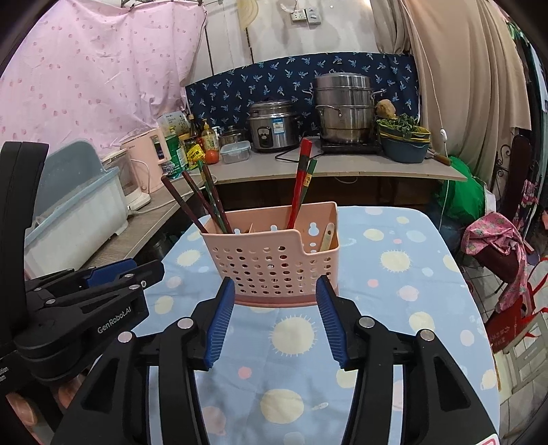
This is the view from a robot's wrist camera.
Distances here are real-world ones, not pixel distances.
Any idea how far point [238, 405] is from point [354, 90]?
1007 millimetres
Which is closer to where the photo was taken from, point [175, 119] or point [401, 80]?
Point [401, 80]
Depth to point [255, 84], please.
1039 millimetres
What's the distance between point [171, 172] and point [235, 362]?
885 millimetres
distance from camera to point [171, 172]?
881 millimetres
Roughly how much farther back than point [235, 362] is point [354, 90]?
432 millimetres
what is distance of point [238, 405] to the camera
200 millimetres
